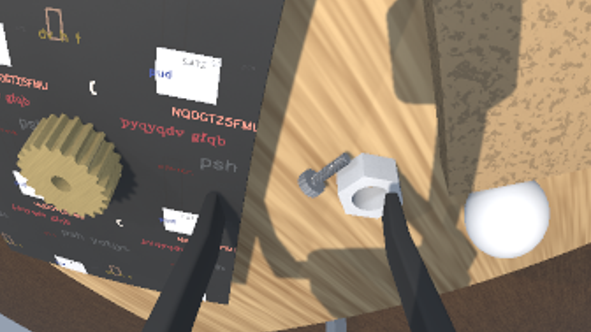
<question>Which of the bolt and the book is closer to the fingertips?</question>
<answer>bolt</answer>
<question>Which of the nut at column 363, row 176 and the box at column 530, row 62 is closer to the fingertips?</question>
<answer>nut</answer>
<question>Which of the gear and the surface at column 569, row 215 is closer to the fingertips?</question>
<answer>gear</answer>
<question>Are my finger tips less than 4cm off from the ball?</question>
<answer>No.</answer>
